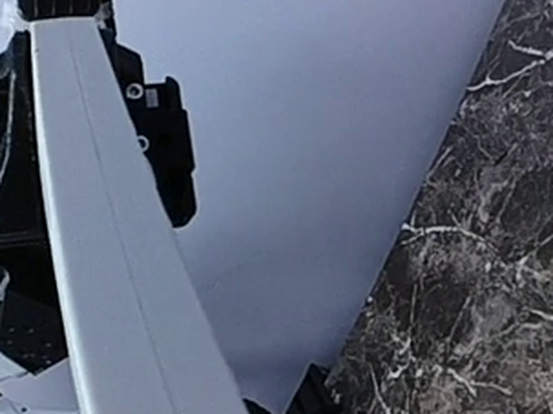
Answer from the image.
Operator: Which is farther out, the surface at 369,394 or the surface at 398,42?
Robot: the surface at 398,42
Operator: What's the z-distance of the surface at 291,144 from the camera?
Robot: 0.656 m
Operator: Is the surface at 353,351 more distant from the camera than 0.8 m? True or false?
Robot: false
Operator: How far does the camera sit from the surface at 356,331?
Robot: 0.639 m
Operator: Quick sanity check: the surface at 338,188 more than 0.4 m out from the camera? True or false?
Robot: true
